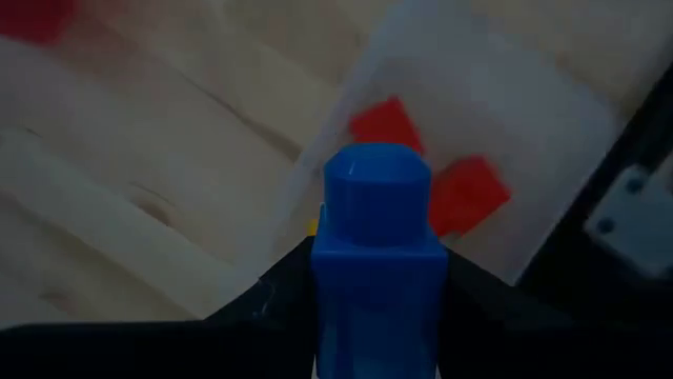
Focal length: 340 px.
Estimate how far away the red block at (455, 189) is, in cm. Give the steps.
Real span ~ 3.8 cm
Edges: (443, 171), (479, 222)
Span in pixels = sqrt((479 - 443)**2 + (222 - 171)**2) = 62 px
Distance = focal length * real span / span in pixels = 340 * 3.8 / 62 = 20.8 cm
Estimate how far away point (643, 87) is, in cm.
23.0
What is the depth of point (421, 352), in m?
0.085
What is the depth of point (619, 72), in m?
0.229
